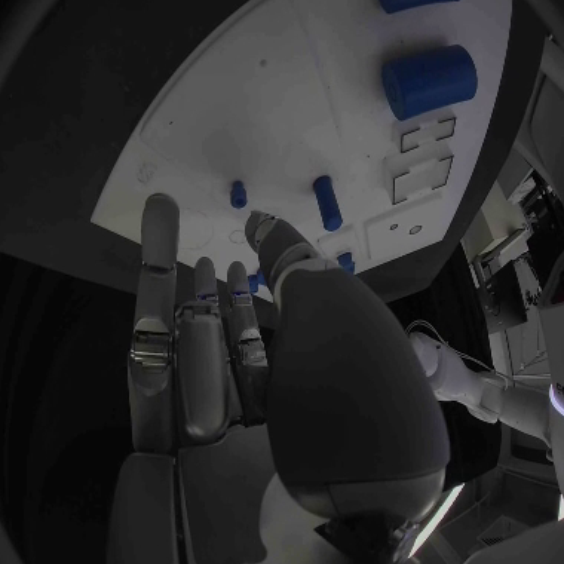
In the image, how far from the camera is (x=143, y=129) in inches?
3.72

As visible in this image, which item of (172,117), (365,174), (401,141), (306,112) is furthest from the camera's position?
(365,174)

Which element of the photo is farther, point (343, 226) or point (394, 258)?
point (394, 258)

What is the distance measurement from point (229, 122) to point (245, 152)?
2.3 centimetres

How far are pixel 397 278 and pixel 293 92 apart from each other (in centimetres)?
48.1

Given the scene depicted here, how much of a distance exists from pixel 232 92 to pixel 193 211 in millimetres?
105

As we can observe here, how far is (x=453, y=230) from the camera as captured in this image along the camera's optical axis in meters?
0.309

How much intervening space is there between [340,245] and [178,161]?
0.221 m

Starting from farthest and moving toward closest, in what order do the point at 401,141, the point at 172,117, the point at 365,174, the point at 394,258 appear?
1. the point at 394,258
2. the point at 365,174
3. the point at 401,141
4. the point at 172,117

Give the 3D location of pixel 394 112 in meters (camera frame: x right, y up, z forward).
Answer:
(0.074, 0.093, 0.106)

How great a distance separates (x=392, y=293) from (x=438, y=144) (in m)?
0.532

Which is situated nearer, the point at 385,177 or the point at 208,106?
the point at 208,106

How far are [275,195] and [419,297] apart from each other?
142.8cm

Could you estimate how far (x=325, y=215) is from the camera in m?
0.154

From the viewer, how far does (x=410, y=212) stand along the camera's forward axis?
0.746 ft

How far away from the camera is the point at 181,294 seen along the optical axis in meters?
0.330

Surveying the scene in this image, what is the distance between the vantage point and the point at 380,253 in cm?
32.0

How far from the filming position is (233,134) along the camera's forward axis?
0.379 ft

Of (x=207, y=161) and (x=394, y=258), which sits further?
(x=394, y=258)

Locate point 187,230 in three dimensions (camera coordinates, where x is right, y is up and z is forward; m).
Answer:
(-0.100, 0.045, 0.198)

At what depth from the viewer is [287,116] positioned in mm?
113

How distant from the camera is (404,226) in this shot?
253mm

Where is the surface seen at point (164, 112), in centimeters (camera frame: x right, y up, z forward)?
(-6.7, 8.0, 8.9)
